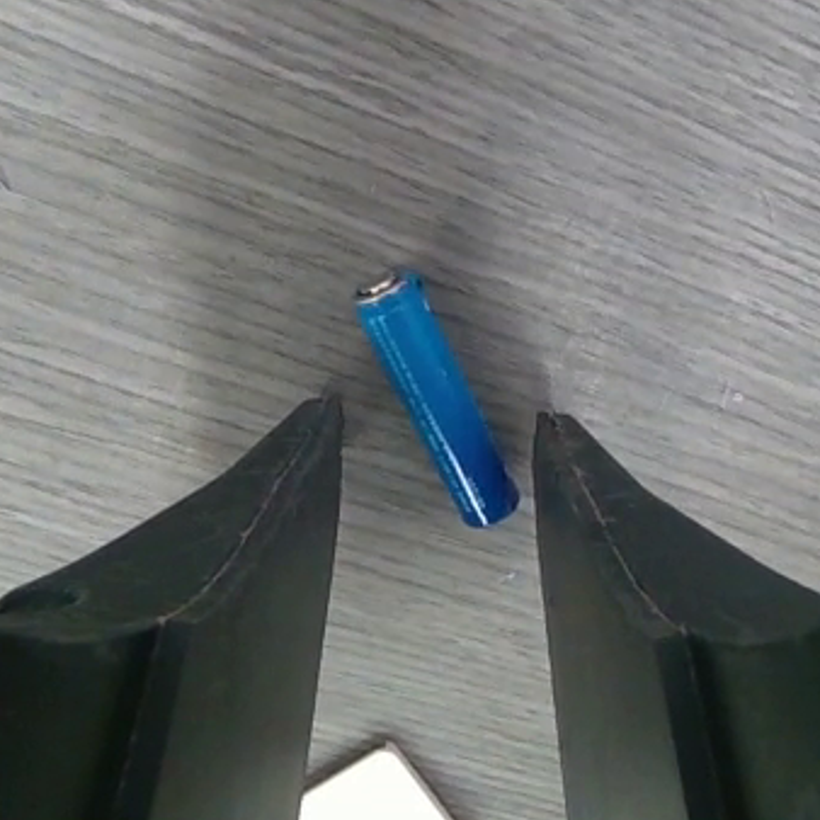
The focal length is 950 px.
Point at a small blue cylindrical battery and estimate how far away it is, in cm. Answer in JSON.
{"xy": [396, 319], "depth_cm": 14.1}
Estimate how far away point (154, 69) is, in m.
0.133
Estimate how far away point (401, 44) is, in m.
0.135
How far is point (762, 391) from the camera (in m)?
0.158
